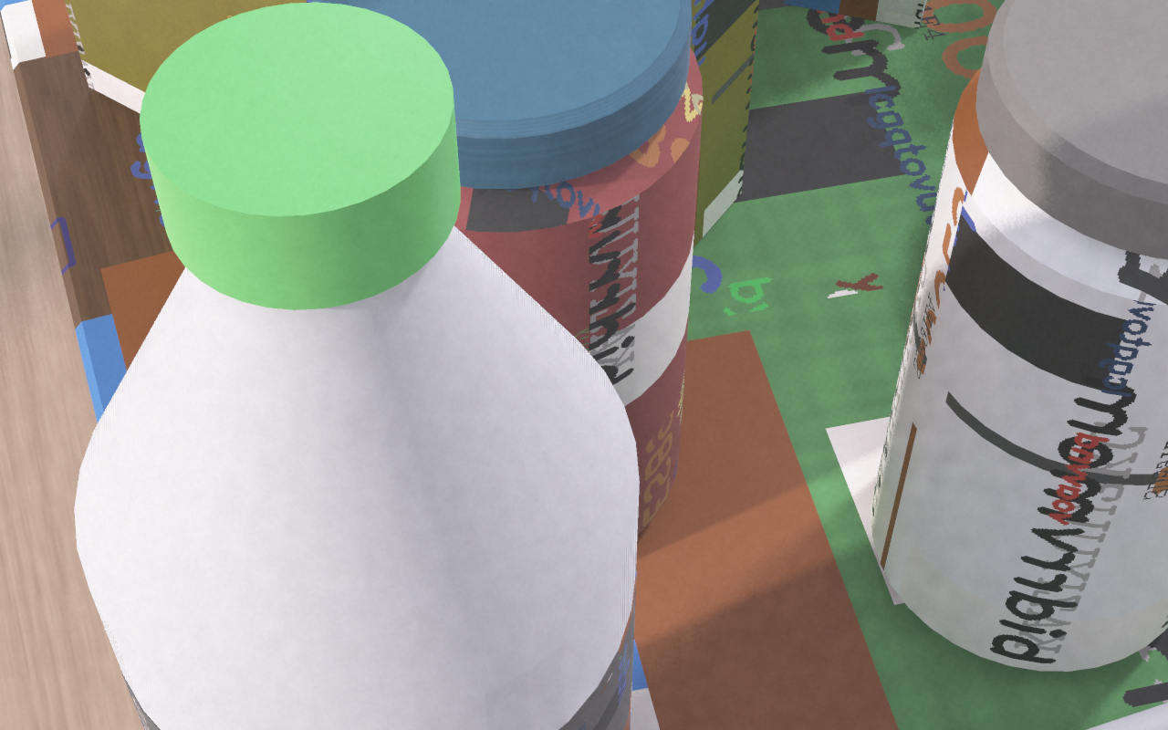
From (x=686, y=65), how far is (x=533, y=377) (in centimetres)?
11.2

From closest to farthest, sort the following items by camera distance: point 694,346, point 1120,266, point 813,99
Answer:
point 1120,266 → point 694,346 → point 813,99

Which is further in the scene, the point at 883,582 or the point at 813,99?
the point at 813,99

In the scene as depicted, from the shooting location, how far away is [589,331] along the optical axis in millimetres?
315

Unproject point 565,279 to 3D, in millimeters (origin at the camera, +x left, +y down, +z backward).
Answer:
(3, -14, -302)

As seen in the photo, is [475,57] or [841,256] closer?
[475,57]

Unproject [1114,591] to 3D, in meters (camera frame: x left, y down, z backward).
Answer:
(-0.098, 0.042, -0.335)

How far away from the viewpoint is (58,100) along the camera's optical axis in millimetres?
470

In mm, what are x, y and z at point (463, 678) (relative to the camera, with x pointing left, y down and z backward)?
(13, 35, -201)

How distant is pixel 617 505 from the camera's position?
0.214m

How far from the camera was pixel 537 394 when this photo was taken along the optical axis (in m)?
0.202

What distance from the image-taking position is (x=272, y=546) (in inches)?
7.55

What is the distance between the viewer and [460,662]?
200mm

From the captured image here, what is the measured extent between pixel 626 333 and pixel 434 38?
64 millimetres

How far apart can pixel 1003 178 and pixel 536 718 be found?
12.2 cm

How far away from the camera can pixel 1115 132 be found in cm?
26.7

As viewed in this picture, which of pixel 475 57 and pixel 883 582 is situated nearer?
pixel 475 57

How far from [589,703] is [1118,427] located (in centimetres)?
11.6

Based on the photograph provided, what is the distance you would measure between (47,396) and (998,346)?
43.60 inches

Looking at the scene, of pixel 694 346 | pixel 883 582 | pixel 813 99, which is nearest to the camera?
pixel 883 582

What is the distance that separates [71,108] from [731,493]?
0.670 feet

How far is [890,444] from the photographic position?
0.355 meters

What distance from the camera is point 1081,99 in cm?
27.2
